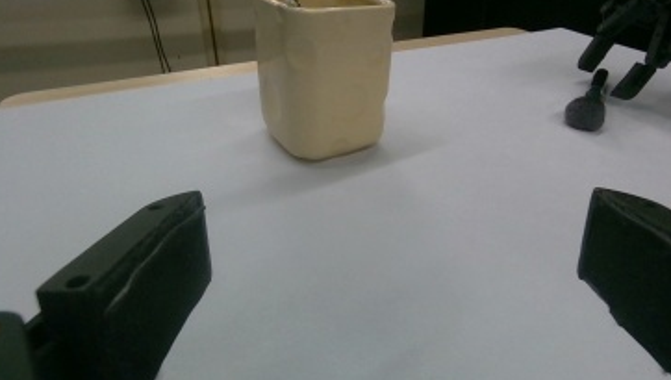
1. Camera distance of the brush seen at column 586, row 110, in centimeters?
Roughly 35.1 centimeters.
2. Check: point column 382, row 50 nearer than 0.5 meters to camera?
Yes.
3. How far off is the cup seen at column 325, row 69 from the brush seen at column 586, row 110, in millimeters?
Roughly 252 millimeters.
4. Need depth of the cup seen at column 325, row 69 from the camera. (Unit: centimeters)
Roughly 25.8 centimeters.
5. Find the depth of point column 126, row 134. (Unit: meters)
Roughly 0.333 meters.
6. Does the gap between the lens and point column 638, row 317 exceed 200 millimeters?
No.
